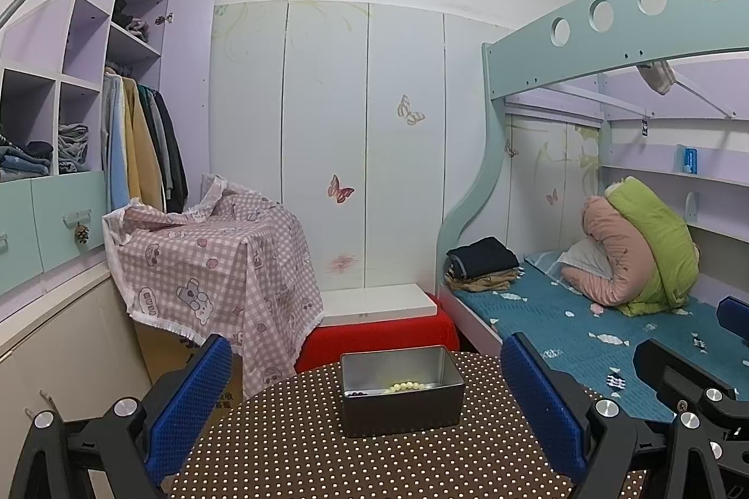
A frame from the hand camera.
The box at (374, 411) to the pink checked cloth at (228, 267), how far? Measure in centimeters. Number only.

61.1

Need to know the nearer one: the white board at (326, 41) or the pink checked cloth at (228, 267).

pink checked cloth

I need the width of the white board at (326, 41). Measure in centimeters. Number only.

39.4

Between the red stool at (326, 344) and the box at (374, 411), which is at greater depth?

red stool

